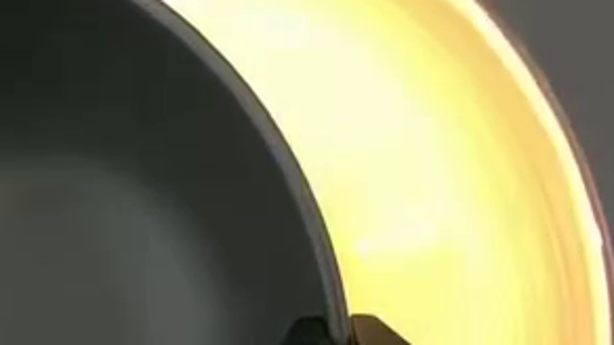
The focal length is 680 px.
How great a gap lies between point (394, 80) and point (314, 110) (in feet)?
0.078

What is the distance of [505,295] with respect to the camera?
178mm

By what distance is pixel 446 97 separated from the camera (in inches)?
7.38

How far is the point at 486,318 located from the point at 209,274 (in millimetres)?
77

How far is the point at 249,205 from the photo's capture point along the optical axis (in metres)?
0.133

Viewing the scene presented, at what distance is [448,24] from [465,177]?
0.134 ft

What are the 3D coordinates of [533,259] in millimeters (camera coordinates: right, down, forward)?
(57, 22, 175)

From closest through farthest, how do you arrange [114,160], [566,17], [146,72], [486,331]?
[146,72], [114,160], [486,331], [566,17]

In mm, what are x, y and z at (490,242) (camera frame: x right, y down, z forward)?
(48, 19, 181)

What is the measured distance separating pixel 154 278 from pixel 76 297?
2.0 centimetres

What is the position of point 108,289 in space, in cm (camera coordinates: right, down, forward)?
(-4.7, 2.7, 15.6)

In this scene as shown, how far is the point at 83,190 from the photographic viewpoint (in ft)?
0.516

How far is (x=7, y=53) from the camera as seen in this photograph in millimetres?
137

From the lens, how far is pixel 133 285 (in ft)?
0.509

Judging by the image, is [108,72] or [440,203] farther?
[440,203]

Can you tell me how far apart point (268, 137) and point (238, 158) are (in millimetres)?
19

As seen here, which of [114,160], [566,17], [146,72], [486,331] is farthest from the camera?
[566,17]

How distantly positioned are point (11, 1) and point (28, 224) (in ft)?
0.186

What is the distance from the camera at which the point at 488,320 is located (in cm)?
17.8

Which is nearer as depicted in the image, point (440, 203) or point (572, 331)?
point (572, 331)

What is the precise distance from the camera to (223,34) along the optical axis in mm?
200

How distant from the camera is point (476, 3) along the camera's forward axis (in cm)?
18.2

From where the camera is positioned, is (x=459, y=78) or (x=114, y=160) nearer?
(x=114, y=160)
